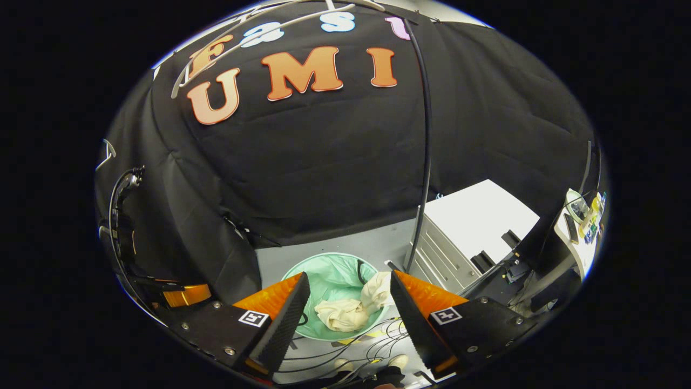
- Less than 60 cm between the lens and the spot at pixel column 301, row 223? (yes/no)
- No
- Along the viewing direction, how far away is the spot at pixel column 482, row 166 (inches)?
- About 43.5 in
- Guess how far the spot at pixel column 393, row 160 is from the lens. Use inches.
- About 40.9 in
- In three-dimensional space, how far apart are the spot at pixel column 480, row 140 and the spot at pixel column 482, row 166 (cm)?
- About 29.5 cm
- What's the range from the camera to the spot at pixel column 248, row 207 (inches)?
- About 39.8 in
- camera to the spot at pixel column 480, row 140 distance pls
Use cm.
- About 93.8 cm
